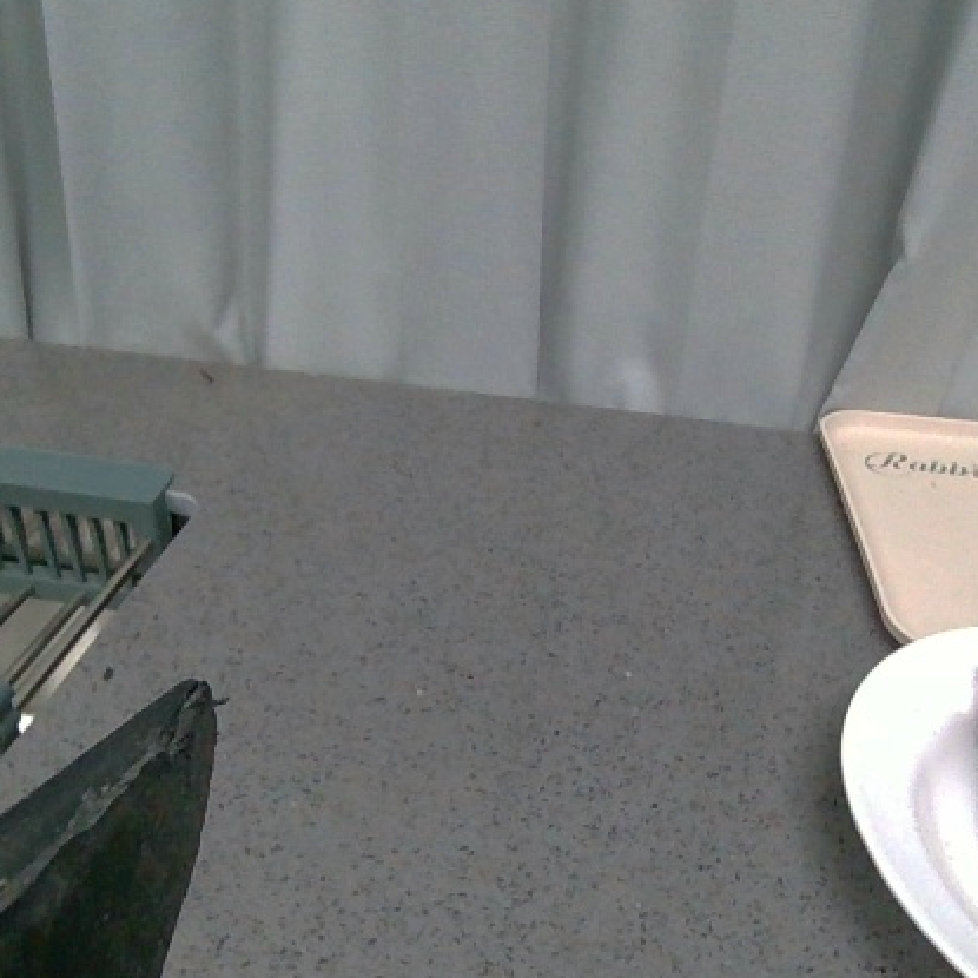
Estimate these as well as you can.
Query: The thin plate located at (913, 748) is the target. How far do I shift sideways and vertically to align? A rough figure will do. Answer in a sentence.
Result: Shift 0.16 m to the right and 0.20 m down.
Query: How far must the jaws travel forward to reach the level of the thin plate located at (913, 748)? A rough figure will do. Tell me briefly.
Result: 0.21 m or so.
